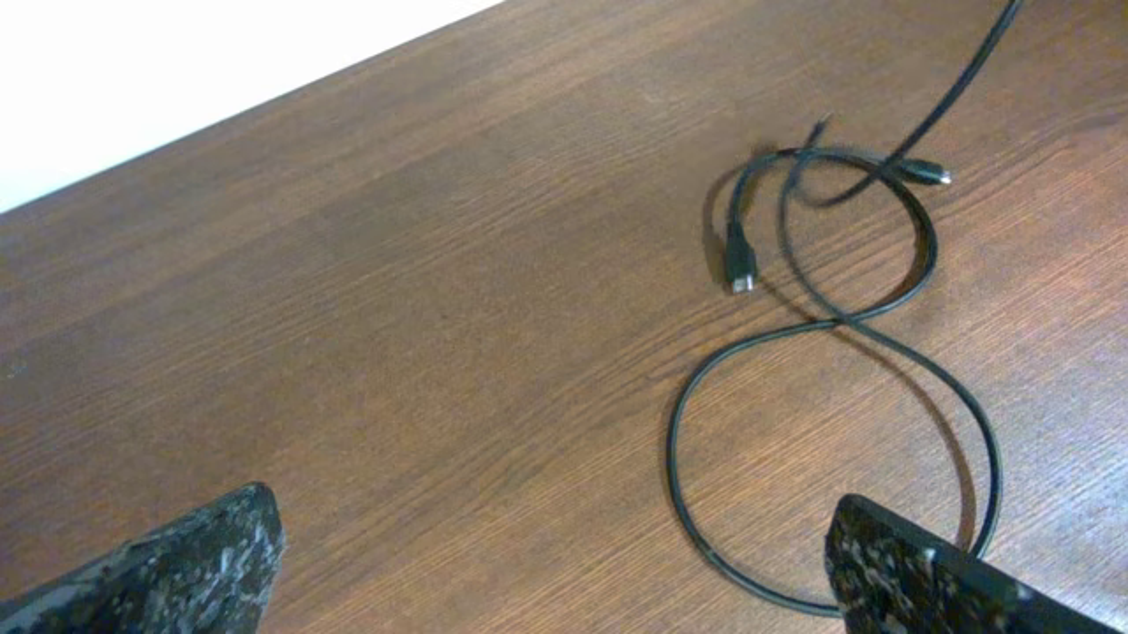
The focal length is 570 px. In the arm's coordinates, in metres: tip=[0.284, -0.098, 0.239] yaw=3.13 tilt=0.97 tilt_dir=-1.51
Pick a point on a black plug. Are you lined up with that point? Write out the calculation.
Black plug: at (742, 272)
Spot straight below the gripper: (604, 600)
Error right in the image ≈ 0.100 m
Error up in the image ≈ 0.204 m
Image right, in the arm's axes = (cos(yaw), sin(yaw)) = (cos(3.13), sin(3.13)) = (-1.000, 0.012)
Image up, in the arm's axes = (-sin(yaw), cos(yaw)) = (-0.012, -1.000)
Move = error right × image right + error up × image up = 0.100 × (-1.000, 0.012) + 0.204 × (-0.012, -1.000) = (-0.102, -0.203) m
Target = tip + move = (0.284, -0.098) + (-0.102, -0.203) = (0.182, -0.301) m
Length of the move = √((-0.102)² + (-0.203)²) = 0.227 m
Lined up (within 0.02 m)? 0.227 ≥ 0.02, so no
